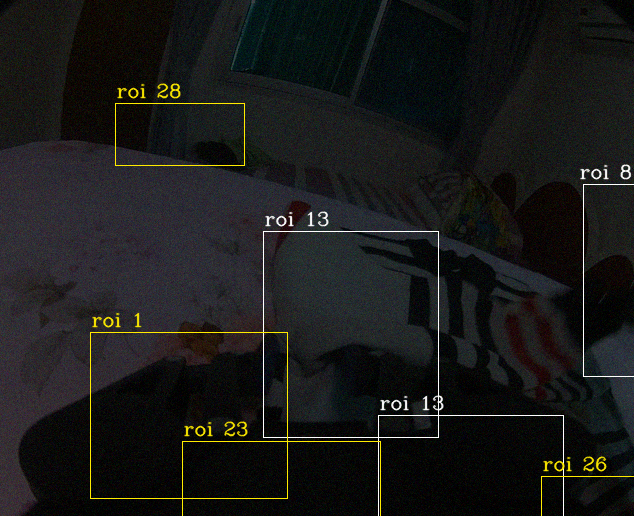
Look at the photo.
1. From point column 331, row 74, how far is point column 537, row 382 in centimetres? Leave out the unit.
185.8
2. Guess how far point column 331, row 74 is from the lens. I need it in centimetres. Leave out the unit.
151.5
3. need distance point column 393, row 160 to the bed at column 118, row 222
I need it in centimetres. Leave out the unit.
181.0
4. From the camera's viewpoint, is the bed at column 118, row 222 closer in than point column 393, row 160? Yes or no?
Yes.
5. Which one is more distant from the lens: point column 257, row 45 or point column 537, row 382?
point column 257, row 45
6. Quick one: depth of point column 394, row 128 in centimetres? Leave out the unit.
166.7
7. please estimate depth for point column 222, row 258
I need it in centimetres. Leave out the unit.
23.1
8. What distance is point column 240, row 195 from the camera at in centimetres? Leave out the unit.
35.3
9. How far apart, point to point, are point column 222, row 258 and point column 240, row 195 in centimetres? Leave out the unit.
14.9
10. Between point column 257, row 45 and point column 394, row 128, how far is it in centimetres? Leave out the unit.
101.7
